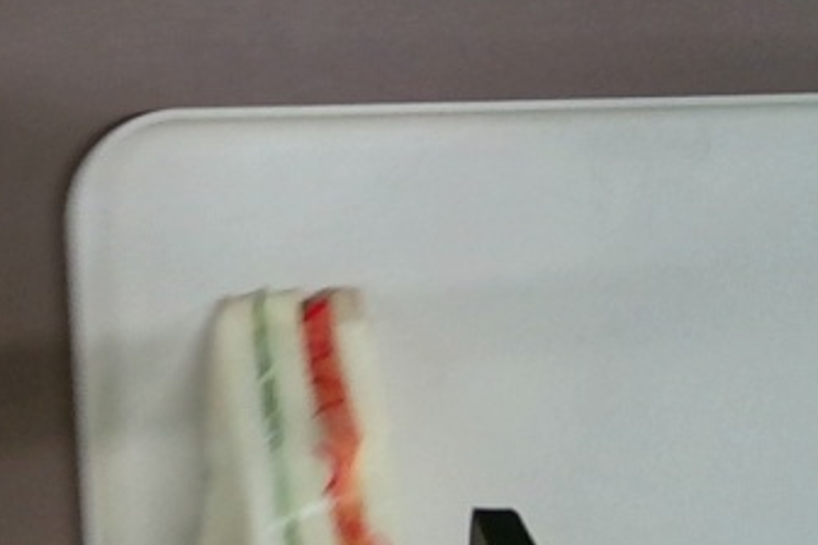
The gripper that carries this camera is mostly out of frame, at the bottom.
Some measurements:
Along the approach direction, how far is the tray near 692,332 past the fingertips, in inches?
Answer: Estimated 7.6 in.
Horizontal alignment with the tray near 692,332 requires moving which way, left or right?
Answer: Hmm, right.
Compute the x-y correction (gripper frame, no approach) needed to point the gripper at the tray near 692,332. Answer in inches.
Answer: It's 6.9 in right and 1.0 in down in the gripper's frame.
